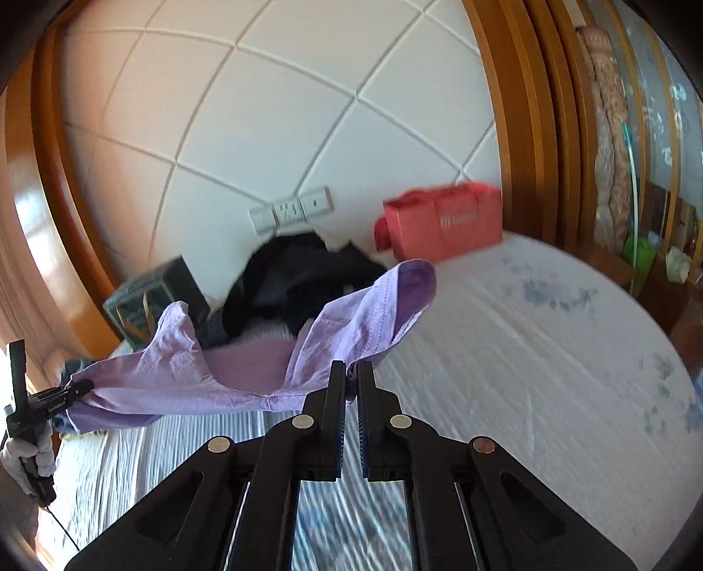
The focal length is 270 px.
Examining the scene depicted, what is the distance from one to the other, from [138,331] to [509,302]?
2.829 feet

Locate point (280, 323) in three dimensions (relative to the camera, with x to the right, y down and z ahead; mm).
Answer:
(-145, 54, 553)

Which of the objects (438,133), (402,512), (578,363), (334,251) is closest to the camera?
(402,512)

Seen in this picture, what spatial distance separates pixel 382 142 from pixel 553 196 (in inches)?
24.83

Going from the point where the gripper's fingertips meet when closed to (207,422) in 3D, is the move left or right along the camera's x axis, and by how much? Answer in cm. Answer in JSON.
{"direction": "left", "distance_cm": 23.4}

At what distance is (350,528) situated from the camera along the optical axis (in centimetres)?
21.5

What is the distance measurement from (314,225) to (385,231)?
23.2 cm

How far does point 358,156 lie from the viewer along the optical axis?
74.2cm

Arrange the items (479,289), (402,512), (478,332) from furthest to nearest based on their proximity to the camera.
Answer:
(479,289) > (478,332) > (402,512)

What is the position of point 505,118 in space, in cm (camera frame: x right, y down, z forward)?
(47.8, -55.2, 59.7)

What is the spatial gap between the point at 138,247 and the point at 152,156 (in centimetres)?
34.5

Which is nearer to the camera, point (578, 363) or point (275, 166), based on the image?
point (578, 363)

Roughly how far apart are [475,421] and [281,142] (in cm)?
81.4

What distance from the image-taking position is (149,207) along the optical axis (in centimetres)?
70.9

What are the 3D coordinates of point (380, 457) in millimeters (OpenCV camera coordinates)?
(9, 44, 65)

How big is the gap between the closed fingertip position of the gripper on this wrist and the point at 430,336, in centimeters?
32.6

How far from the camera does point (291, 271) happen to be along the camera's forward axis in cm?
51.9

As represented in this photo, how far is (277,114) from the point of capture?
25.20 inches

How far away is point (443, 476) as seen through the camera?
5.1 centimetres

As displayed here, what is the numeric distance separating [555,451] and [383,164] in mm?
822

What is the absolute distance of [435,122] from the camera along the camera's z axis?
2.294 ft

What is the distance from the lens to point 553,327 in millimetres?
358

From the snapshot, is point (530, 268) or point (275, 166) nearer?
point (530, 268)

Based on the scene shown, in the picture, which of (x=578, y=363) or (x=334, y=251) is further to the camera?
(x=334, y=251)

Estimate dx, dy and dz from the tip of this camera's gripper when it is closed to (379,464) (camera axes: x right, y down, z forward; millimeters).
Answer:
(7, 8, -66)

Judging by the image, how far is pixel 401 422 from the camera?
74 millimetres

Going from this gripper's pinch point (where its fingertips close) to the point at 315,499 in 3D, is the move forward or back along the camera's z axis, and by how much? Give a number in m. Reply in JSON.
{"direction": "forward", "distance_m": 0.122}
